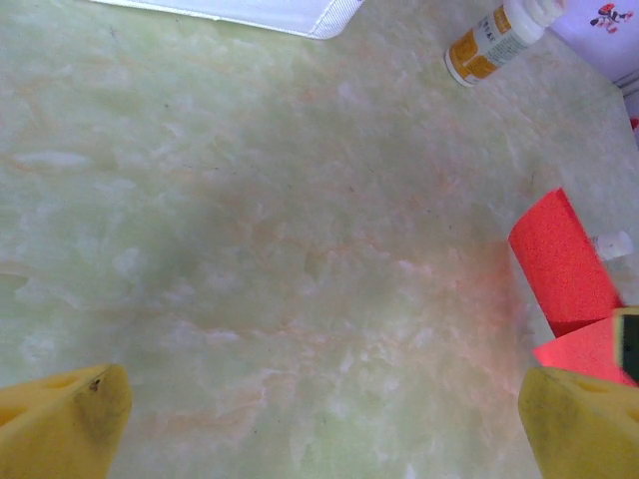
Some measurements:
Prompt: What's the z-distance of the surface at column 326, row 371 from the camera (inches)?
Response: 9.5

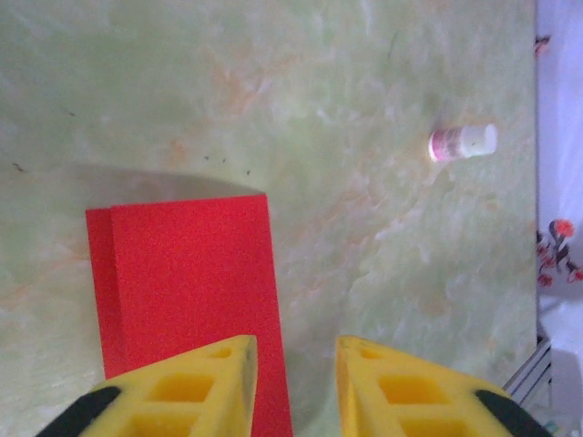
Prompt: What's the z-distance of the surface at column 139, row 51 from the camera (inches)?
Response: 6.6

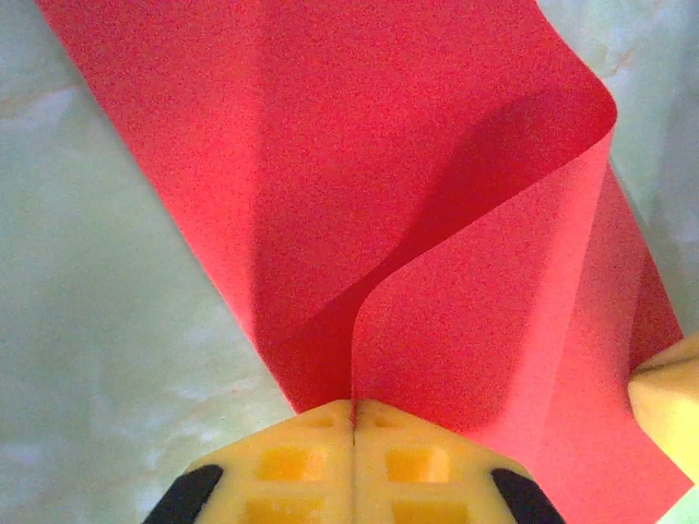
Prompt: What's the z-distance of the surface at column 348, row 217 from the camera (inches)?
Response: 3.7

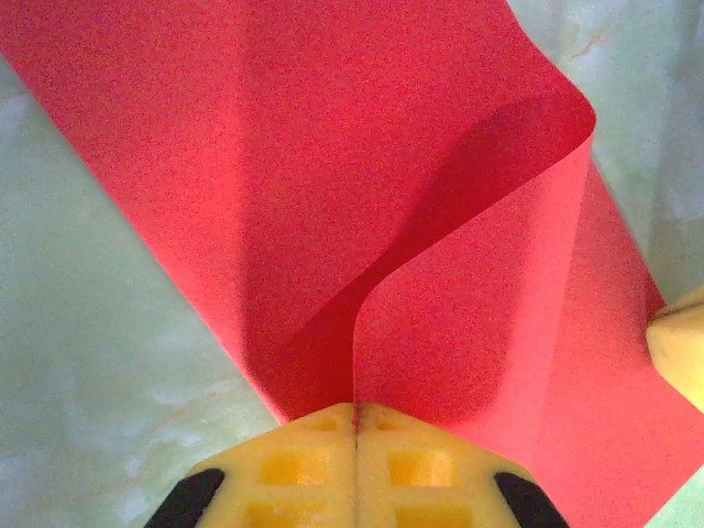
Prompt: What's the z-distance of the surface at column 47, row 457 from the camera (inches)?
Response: 3.2

